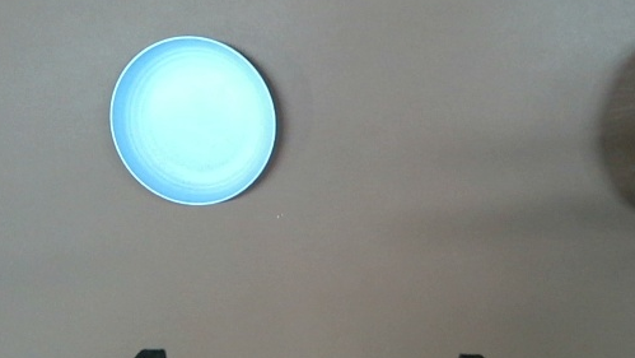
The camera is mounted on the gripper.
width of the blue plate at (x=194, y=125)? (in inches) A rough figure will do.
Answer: ~8 inches.
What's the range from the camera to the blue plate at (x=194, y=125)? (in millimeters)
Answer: ~604 millimeters.
